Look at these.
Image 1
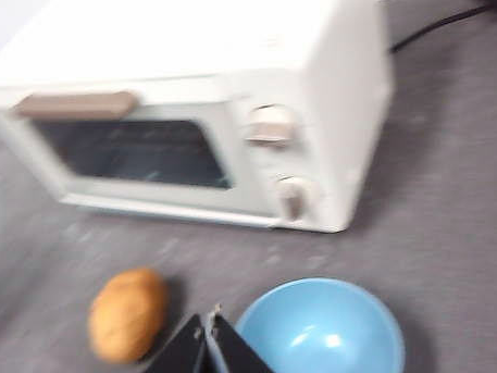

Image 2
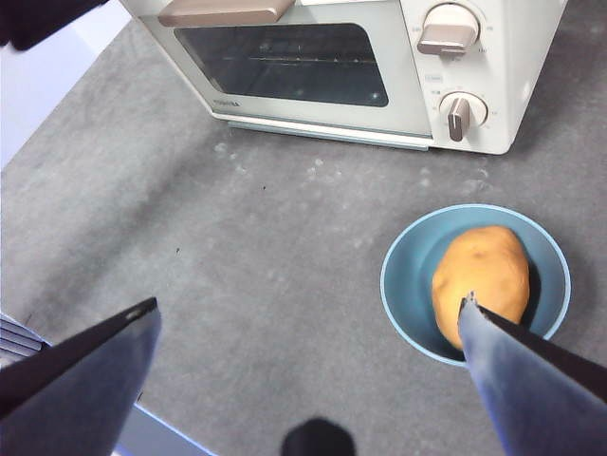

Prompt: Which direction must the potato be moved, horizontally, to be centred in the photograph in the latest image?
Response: left

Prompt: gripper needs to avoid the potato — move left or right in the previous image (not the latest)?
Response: right

